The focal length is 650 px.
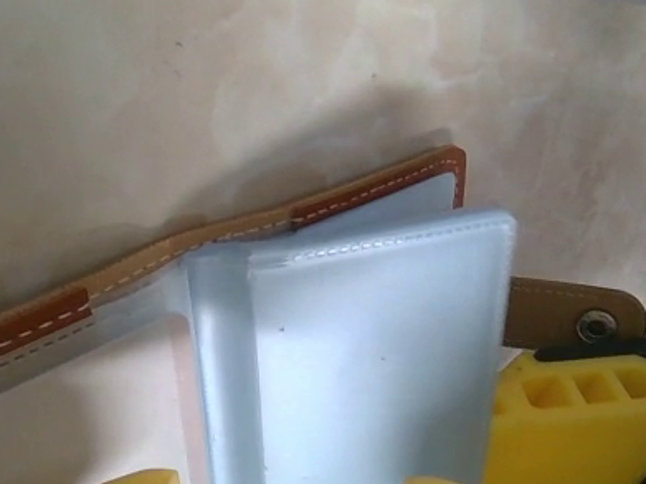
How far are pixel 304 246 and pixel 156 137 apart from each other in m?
0.03

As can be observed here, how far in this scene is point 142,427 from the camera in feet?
0.35

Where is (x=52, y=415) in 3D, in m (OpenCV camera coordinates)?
(-0.041, 0.026, 0.094)

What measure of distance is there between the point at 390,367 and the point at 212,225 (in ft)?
0.14

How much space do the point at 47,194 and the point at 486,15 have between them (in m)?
0.12

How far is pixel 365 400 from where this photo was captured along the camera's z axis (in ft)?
0.41

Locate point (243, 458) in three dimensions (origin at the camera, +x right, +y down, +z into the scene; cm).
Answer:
(-1.5, 4.1, 12.0)

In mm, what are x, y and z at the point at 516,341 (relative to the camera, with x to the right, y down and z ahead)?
(52, 27, 178)

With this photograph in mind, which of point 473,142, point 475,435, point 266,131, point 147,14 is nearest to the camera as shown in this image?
point 147,14

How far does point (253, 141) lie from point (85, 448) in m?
0.06

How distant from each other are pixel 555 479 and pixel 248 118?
115 mm

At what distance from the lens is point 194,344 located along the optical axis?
113 mm

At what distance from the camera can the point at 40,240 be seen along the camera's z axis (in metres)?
0.09

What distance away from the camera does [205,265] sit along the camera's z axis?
106 millimetres

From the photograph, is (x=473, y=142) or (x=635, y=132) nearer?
(x=473, y=142)

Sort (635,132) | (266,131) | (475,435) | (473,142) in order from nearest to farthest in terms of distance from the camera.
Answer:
(266,131) < (475,435) < (473,142) < (635,132)

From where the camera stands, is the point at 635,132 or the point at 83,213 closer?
the point at 83,213

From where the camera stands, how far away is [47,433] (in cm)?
9.4

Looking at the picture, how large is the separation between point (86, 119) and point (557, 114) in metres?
0.15

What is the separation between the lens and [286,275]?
10.9 cm

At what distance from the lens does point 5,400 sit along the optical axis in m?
0.09

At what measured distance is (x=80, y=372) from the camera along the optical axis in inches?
3.83
